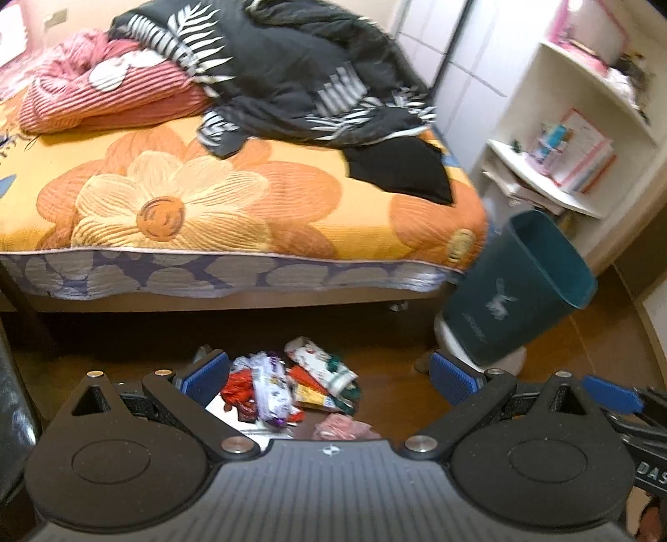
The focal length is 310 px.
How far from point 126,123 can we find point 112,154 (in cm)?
10.6

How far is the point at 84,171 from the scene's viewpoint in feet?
1.244

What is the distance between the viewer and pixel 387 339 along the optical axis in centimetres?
79.1

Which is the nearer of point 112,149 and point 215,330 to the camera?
point 112,149

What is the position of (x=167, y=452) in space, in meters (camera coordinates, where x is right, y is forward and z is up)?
(-0.034, 0.050, -0.037)

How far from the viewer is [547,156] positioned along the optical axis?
0.769 metres

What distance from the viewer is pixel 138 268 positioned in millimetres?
394

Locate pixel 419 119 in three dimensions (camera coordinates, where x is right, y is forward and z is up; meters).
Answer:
(0.195, 0.619, 0.347)

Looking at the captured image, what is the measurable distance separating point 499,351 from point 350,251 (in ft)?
1.300

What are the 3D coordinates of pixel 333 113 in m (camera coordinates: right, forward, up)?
(0.003, 0.582, 0.329)

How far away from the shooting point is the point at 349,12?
1.708 ft

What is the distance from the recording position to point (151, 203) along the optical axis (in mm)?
388

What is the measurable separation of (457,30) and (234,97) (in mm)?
1029

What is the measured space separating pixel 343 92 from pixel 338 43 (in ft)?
0.397

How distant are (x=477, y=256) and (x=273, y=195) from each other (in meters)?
0.429

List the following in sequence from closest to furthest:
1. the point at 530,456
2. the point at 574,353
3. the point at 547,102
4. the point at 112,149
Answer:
the point at 530,456 → the point at 112,149 → the point at 547,102 → the point at 574,353

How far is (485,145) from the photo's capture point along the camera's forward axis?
87.7cm

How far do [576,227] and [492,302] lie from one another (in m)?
0.812

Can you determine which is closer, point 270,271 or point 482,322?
point 270,271

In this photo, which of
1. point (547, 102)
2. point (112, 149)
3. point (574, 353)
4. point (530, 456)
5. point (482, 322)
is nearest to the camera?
point (530, 456)

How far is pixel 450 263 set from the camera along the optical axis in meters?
0.586

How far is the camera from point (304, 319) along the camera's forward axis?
2.543 feet

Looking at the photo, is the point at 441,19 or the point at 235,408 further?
the point at 441,19
